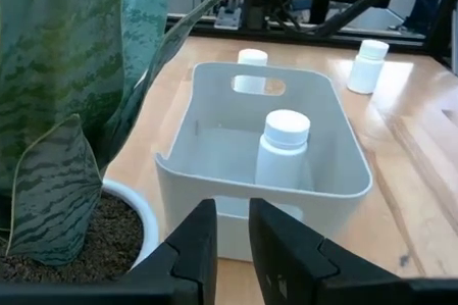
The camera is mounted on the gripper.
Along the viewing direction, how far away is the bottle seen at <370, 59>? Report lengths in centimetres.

46 centimetres

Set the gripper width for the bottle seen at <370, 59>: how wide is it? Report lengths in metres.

0.04 metres

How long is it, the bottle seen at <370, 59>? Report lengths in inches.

3 inches

